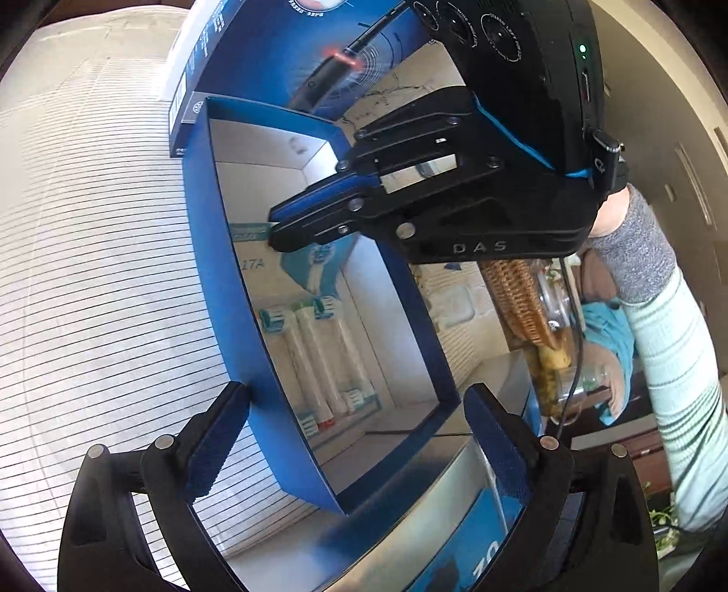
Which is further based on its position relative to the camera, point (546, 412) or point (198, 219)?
point (546, 412)

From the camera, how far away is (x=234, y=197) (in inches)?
6.47

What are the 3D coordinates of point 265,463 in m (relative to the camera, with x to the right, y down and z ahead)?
(-0.050, 0.084, 0.125)

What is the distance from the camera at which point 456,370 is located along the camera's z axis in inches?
10.62

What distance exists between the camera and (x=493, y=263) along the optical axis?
0.399 meters

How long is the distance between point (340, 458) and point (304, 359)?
6.3 cm

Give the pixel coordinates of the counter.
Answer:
(91,273)

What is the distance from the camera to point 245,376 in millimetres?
114

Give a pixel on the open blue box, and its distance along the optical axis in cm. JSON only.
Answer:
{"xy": [199, 254], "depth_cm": 13.1}

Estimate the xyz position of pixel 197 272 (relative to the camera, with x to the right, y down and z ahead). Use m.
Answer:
(-0.090, -0.017, 0.137)

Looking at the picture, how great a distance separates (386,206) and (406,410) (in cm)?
13.4

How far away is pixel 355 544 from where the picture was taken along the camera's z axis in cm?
8.7

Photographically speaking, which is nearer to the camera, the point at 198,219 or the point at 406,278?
the point at 198,219

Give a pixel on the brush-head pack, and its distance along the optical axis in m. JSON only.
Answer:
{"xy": [314, 364], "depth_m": 0.162}

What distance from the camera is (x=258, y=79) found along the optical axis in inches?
4.74

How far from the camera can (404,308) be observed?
179 mm

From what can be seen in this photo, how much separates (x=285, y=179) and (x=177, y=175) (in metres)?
0.086

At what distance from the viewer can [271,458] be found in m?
0.119

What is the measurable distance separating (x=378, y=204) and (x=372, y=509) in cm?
14.6

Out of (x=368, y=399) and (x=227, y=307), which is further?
(x=368, y=399)
